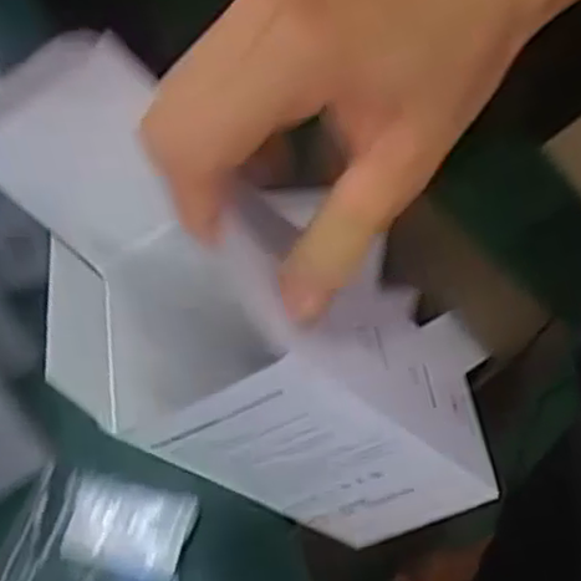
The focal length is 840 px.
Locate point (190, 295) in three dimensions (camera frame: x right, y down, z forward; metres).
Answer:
(-0.037, 0.002, 0.312)

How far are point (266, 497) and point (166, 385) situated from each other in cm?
5.9

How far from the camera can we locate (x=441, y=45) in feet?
0.820

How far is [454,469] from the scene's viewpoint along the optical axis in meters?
0.334

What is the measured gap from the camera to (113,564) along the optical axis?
0.537 meters

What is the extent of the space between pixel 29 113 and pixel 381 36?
0.107 meters

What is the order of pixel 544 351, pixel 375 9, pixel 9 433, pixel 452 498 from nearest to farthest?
1. pixel 375 9
2. pixel 452 498
3. pixel 9 433
4. pixel 544 351

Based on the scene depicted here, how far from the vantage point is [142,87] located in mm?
257

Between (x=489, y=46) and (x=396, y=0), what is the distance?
32 mm

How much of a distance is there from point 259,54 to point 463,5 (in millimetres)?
71

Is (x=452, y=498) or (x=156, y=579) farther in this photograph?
(x=156, y=579)

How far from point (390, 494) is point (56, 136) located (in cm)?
18.8

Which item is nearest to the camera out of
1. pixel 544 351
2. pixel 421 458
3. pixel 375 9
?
pixel 375 9

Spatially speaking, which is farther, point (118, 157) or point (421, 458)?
point (421, 458)

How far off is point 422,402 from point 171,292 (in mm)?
108

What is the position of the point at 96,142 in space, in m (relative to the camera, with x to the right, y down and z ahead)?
(-0.062, -0.047, 0.268)

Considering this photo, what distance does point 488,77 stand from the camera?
10.22 inches

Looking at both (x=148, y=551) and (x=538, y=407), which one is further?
(x=538, y=407)

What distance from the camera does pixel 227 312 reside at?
315 millimetres

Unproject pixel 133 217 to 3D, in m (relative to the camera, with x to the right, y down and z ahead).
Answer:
(-0.055, -0.025, 0.293)

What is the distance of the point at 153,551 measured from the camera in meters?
0.538

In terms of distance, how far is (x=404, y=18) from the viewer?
0.248 meters

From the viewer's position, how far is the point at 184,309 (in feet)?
1.031
